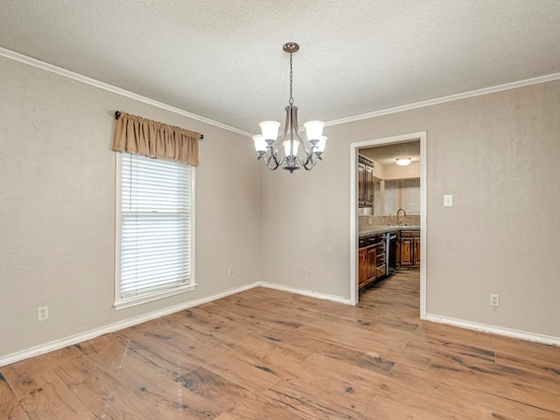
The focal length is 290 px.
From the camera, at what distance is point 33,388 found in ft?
6.77

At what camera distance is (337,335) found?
9.65 feet

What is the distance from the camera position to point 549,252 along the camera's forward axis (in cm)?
274

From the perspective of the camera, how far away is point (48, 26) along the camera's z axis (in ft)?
6.86

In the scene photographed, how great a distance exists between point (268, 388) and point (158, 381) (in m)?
0.82

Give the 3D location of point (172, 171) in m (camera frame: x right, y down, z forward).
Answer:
(-1.34, -0.48, 3.65)

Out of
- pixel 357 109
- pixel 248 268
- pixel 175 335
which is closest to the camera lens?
pixel 175 335

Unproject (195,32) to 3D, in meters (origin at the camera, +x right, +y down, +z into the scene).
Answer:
(-0.62, -1.30, 2.15)

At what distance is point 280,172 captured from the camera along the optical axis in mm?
4687

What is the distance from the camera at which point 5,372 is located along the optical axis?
2.28 m

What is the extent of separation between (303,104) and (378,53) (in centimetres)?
120

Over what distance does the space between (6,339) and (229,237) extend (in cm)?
257

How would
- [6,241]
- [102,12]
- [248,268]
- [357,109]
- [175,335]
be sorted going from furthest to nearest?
[248,268] → [357,109] → [175,335] → [6,241] → [102,12]

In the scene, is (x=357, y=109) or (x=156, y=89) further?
(x=357, y=109)

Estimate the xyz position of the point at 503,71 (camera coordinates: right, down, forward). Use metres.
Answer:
(2.04, -1.26, 2.67)

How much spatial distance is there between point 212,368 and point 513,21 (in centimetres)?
333

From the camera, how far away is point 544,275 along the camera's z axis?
109 inches

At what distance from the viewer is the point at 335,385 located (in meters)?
2.10

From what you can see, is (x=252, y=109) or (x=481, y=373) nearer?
(x=481, y=373)

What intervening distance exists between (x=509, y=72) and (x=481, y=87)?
30 cm

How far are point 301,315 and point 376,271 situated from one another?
204 cm

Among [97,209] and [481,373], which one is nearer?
[481,373]

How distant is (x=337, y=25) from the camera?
205 cm
